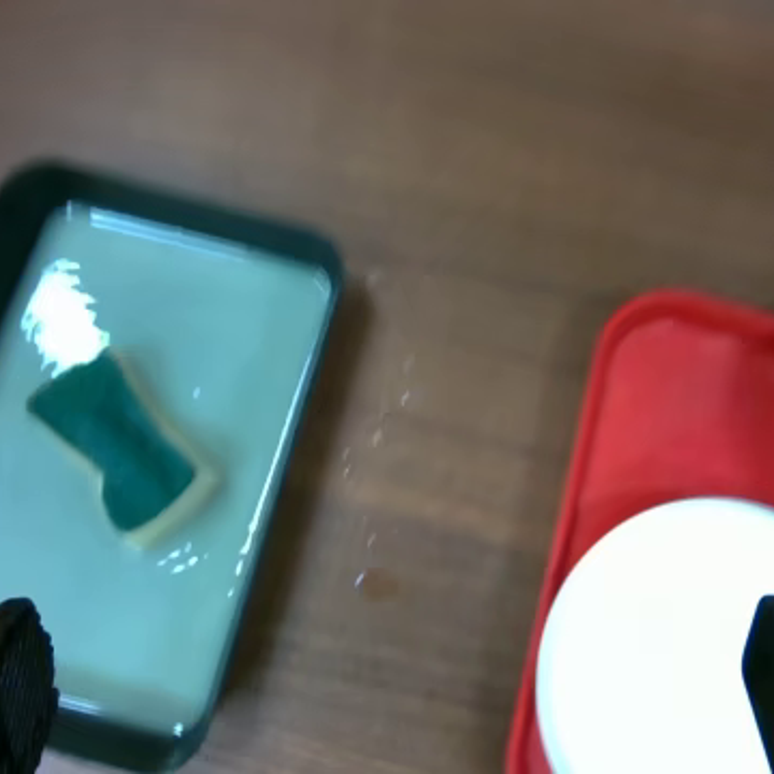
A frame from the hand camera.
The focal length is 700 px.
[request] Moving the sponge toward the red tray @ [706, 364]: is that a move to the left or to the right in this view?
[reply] right
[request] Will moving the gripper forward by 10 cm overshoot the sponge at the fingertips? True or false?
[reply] false
